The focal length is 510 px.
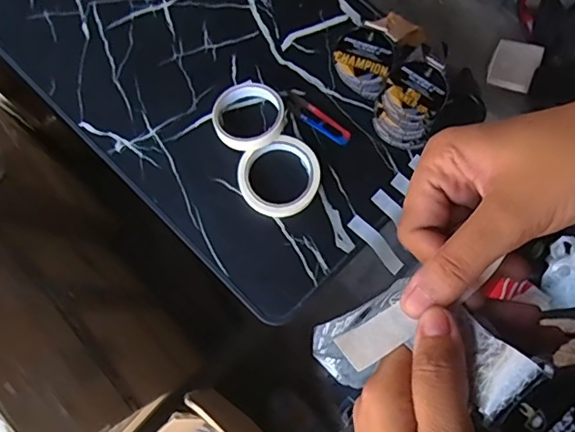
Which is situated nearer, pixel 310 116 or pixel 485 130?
pixel 485 130

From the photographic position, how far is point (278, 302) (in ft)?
1.958

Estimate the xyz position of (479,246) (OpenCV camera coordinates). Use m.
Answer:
(0.074, 0.012, 0.200)

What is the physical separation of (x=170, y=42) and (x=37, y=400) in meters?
0.449

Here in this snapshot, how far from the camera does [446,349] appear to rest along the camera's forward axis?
193 millimetres

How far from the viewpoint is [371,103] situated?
649 mm

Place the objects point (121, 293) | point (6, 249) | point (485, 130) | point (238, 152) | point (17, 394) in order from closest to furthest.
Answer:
1. point (485, 130)
2. point (17, 394)
3. point (238, 152)
4. point (6, 249)
5. point (121, 293)

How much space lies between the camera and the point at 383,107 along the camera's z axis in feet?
2.028

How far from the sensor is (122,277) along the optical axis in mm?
1081

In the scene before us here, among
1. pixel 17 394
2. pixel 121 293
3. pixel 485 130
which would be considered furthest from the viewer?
pixel 121 293

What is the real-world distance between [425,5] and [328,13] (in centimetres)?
48.6

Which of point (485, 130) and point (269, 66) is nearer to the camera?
point (485, 130)

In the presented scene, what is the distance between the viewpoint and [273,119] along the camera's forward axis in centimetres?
65.0

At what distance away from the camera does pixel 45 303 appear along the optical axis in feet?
2.250

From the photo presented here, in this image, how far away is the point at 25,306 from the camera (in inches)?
24.77

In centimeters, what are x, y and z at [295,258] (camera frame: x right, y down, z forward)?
(0.9, 5.0, 61.1)

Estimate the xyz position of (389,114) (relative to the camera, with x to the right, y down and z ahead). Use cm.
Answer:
(12.2, -12.1, 61.4)

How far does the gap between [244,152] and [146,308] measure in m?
0.587

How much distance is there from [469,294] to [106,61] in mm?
587

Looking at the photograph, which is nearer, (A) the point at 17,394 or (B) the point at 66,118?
(A) the point at 17,394

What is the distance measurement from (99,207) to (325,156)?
0.696m

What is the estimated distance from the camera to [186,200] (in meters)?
0.622

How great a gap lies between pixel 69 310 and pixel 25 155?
1.164 ft
